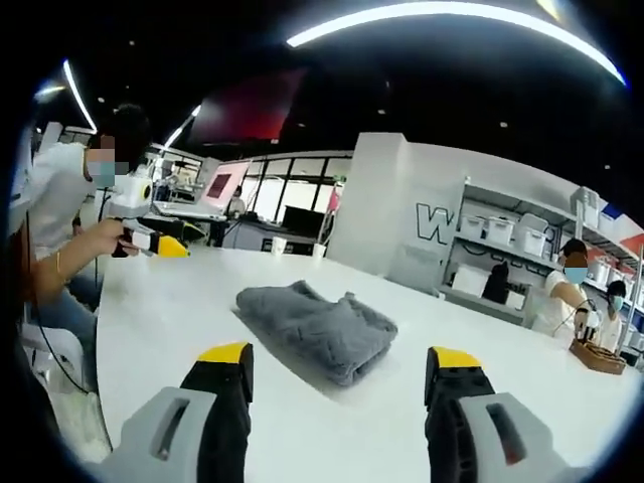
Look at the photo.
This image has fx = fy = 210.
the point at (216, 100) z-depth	72 cm
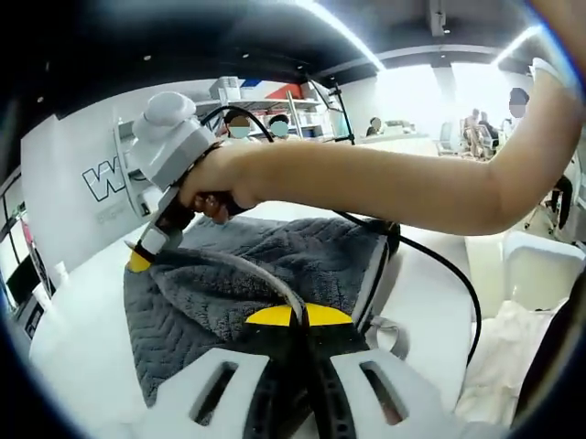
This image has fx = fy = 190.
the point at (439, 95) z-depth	324 cm
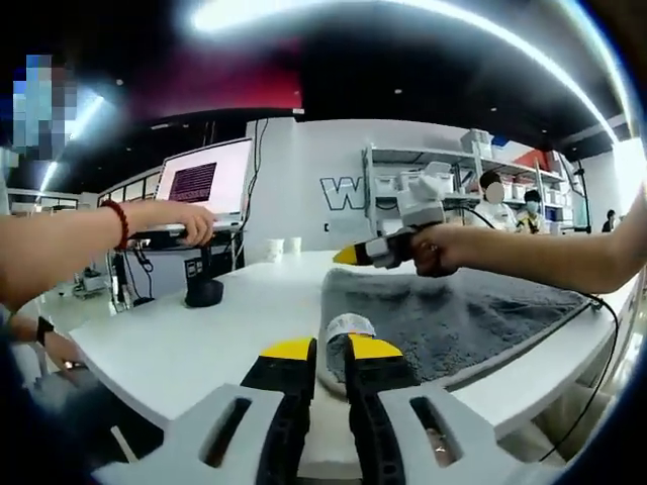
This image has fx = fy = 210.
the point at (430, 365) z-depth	12 cm
